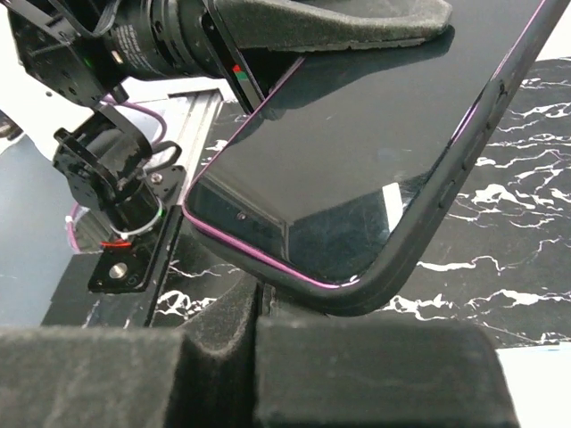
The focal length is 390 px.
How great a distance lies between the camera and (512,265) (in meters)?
0.35

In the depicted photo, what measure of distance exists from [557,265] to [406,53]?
321mm

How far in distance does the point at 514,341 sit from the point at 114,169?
386mm

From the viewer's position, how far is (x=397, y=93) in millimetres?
108

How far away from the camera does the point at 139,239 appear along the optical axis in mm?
455

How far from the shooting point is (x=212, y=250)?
10.7cm

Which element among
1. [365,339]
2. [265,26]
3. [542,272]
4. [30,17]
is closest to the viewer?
[365,339]

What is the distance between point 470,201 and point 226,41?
0.34 metres

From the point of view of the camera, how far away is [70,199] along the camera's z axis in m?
0.55

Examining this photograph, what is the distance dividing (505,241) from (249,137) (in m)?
0.34

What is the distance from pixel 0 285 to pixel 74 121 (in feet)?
0.79

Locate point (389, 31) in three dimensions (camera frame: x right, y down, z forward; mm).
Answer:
(32, -56, 120)

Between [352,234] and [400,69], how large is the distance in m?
0.06

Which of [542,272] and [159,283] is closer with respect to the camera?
[542,272]

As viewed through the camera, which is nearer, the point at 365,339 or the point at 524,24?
the point at 365,339

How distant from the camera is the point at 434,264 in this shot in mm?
367

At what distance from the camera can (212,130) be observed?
1.951ft

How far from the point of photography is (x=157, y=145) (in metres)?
0.55

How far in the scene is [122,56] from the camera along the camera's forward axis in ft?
0.77

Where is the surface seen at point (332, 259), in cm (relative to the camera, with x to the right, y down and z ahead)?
(1.0, 1.0, 8.5)

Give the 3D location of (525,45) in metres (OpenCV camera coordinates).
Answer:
(0.064, -0.045, 0.102)

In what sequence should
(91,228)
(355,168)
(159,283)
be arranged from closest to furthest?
(355,168) → (159,283) → (91,228)

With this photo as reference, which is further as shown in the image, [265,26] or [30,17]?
[30,17]
